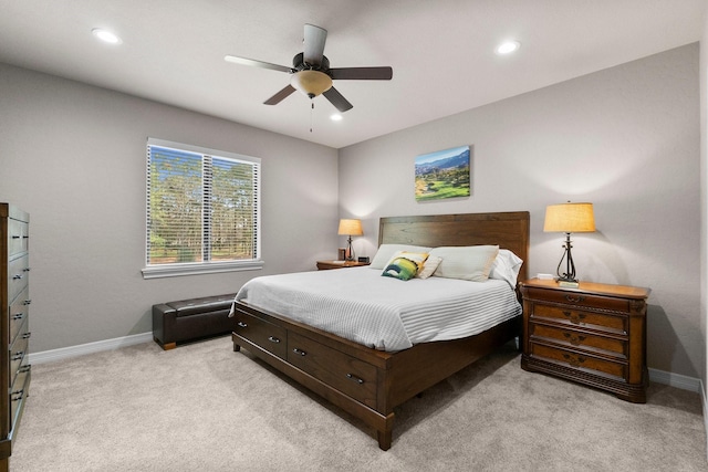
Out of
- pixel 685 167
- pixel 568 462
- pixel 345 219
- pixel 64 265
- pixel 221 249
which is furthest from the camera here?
pixel 345 219

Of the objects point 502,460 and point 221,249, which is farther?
point 221,249

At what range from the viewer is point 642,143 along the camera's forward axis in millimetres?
2635

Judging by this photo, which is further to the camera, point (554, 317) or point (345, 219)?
point (345, 219)

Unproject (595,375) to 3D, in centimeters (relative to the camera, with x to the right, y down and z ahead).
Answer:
(181, 104, 238)

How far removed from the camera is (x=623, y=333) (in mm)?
2283

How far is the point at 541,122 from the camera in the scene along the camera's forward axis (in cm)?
321

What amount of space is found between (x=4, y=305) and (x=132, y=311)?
2.10 metres

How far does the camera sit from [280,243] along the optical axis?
4.70 m

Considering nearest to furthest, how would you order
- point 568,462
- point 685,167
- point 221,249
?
point 568,462 → point 685,167 → point 221,249

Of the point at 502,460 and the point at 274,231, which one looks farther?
the point at 274,231

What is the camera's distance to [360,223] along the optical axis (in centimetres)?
491

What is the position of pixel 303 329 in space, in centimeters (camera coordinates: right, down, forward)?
(-37, 68, 231)

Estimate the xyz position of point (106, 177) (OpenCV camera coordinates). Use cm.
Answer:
(-253, -60, 325)

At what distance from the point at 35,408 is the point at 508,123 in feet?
15.3

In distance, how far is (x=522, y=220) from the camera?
3314 millimetres

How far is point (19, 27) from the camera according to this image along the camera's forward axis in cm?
226

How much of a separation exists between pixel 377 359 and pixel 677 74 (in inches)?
126

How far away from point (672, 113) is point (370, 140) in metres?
3.37

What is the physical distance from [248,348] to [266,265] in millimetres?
1753

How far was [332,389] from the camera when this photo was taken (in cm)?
207

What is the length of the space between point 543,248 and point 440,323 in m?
1.77

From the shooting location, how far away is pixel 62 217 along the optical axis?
3.00 m
